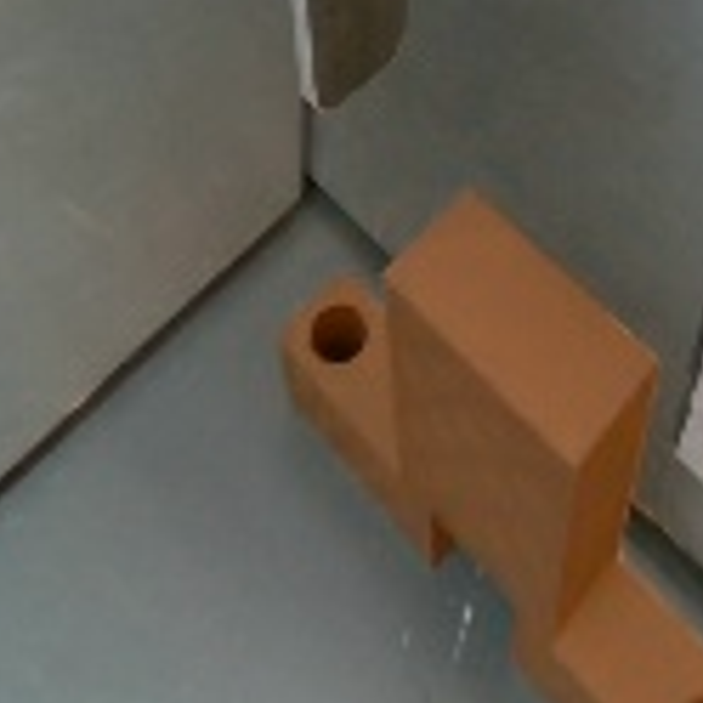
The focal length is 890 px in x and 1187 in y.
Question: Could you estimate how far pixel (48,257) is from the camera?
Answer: 31.4 cm from the camera.

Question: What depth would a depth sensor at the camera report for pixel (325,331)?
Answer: I'd estimate 30.9 cm.

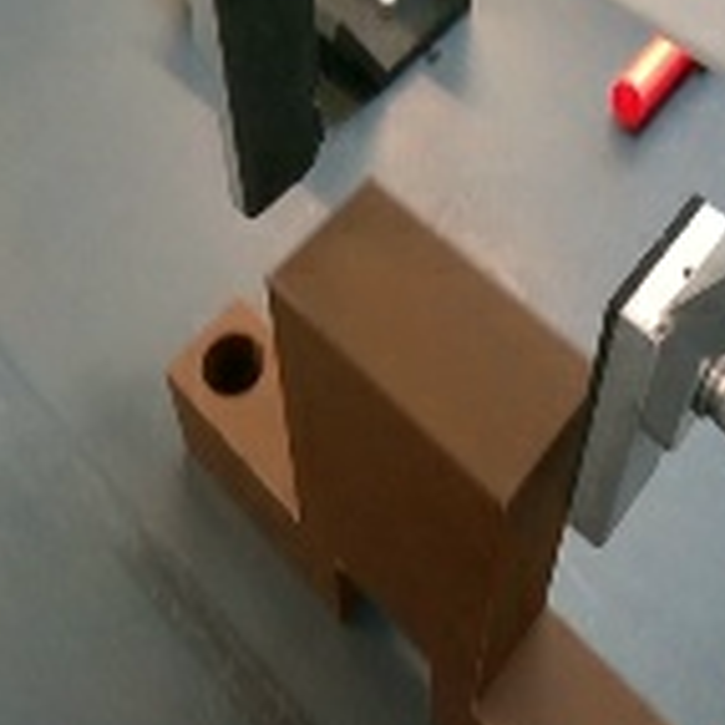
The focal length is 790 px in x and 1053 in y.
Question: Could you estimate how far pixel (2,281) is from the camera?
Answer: 30.4 cm from the camera.

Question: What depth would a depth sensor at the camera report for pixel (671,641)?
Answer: I'd estimate 22.3 cm.

